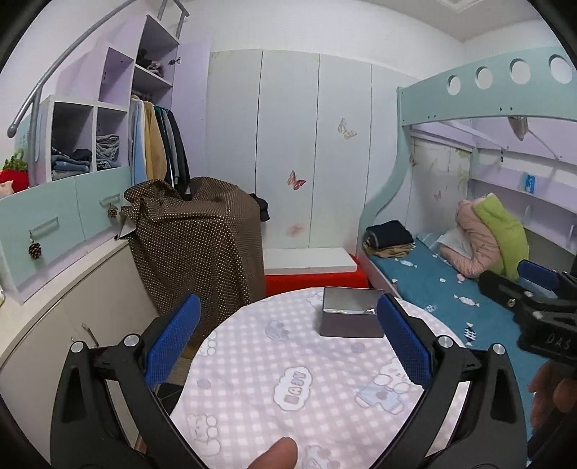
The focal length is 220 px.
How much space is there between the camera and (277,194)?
151.8 centimetres

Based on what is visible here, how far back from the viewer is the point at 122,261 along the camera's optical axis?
2.258ft

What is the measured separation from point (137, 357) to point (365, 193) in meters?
1.649

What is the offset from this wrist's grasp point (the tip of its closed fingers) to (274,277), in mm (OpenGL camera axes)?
(-85, -238, -1200)

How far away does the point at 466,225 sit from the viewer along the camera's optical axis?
45.53 inches

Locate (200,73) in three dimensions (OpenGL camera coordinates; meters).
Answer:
(-0.595, 1.067, -1.122)

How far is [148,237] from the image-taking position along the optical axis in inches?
30.30

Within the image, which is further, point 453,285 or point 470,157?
point 470,157

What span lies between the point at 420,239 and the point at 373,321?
156.2 centimetres

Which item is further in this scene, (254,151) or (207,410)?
(254,151)

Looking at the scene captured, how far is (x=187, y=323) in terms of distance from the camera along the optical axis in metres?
0.093

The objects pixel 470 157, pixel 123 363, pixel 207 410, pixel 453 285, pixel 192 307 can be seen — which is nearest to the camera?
pixel 123 363

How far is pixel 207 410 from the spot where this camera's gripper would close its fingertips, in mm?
299

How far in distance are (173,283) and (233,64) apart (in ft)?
4.663

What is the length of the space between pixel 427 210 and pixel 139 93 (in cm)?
232.0

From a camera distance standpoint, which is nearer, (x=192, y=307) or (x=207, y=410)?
(x=192, y=307)

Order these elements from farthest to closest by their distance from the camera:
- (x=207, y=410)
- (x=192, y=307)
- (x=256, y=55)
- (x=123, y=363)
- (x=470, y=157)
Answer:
1. (x=470, y=157)
2. (x=256, y=55)
3. (x=207, y=410)
4. (x=192, y=307)
5. (x=123, y=363)

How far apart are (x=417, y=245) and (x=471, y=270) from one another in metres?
0.556

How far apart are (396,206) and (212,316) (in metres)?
1.485

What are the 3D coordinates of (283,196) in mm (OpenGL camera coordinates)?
(-40, 246, -1525)

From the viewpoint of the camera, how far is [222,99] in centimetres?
125.8

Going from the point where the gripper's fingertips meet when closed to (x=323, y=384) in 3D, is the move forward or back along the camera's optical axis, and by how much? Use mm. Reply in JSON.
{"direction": "forward", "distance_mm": 180}

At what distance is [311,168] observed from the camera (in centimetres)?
147.3

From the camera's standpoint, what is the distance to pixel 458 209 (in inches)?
49.47

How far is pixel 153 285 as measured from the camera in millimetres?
855

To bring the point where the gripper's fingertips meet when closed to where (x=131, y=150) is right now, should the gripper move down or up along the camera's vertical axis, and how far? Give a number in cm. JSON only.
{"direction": "up", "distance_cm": 42.4}

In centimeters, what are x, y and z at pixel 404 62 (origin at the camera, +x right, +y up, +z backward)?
(92.8, 136.7, -121.2)
